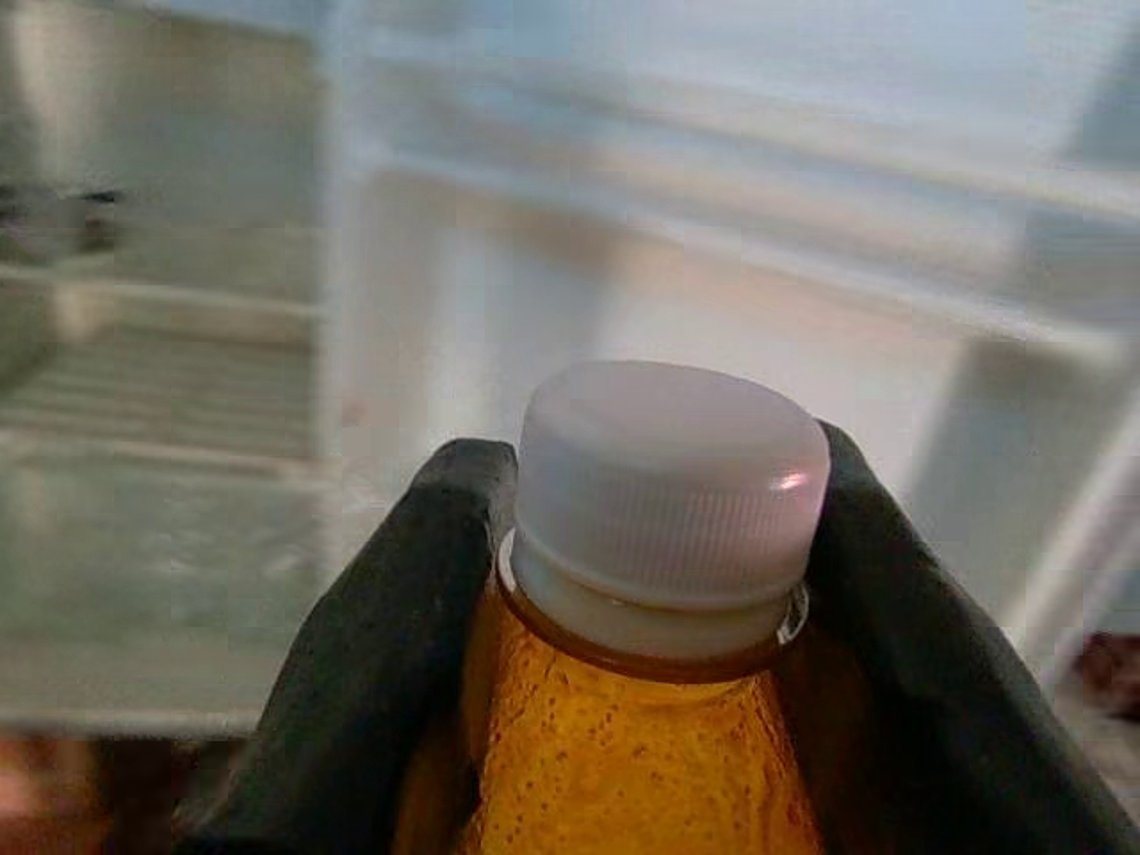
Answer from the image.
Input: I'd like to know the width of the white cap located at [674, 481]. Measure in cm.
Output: 2.7 centimeters
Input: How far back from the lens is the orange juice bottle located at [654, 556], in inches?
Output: 2.4 inches
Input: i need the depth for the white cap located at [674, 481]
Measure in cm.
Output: 6.0 centimeters
